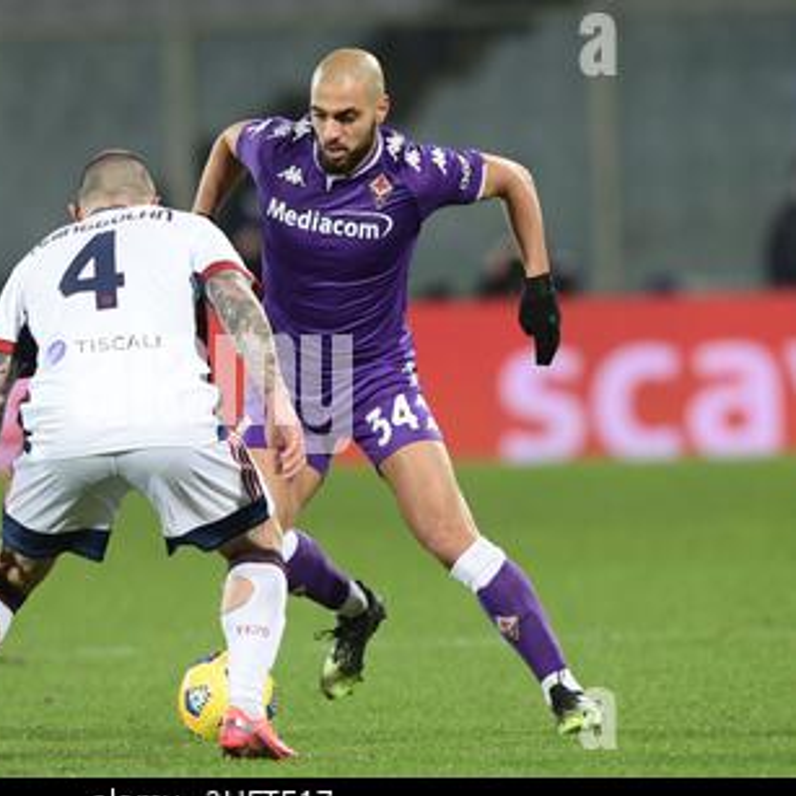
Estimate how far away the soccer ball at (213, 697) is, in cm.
1690.6
